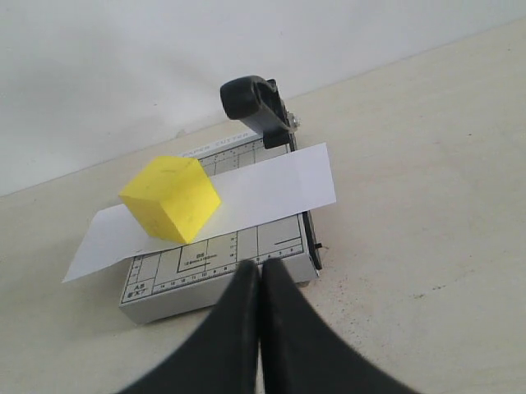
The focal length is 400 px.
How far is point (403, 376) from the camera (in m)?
0.268
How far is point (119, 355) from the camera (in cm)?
36.6
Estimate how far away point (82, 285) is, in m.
0.462
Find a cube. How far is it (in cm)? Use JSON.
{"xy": [173, 196], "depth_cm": 36.4}
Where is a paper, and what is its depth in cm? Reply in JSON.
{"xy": [271, 190], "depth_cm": 40.7}
